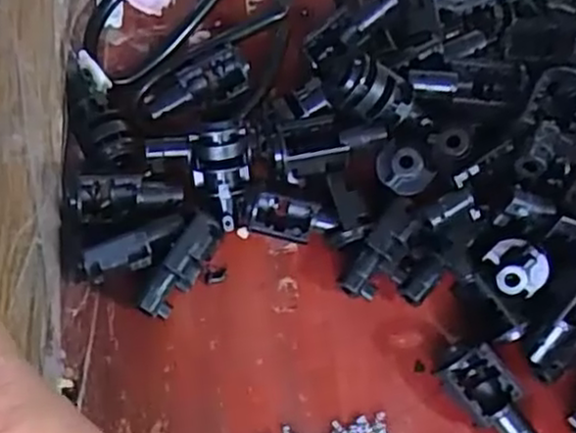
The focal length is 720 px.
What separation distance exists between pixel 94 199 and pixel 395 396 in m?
0.167

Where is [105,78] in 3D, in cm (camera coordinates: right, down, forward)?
(-9.2, -6.9, 35.3)

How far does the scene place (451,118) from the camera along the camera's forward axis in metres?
0.351

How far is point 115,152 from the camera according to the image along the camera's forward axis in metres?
0.329

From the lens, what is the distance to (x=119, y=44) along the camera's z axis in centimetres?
37.5

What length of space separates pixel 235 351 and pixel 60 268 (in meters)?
0.089

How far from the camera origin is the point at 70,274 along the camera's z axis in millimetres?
319

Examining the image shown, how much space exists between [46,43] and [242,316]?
0.169 meters

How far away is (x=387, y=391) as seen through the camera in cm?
33.7

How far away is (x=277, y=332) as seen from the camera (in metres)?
0.337

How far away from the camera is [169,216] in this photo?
1.068ft

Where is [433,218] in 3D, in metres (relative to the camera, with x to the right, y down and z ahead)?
(0.062, 0.001, 0.325)

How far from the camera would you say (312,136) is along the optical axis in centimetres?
34.2

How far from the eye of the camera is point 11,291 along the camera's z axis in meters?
0.298

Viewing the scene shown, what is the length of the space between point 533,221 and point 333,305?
9.5 centimetres

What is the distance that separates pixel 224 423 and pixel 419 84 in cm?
18.1

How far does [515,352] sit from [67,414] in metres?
0.208

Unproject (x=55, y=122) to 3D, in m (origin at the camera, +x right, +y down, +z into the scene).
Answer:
(-0.113, -0.046, 0.337)

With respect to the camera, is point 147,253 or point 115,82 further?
point 115,82
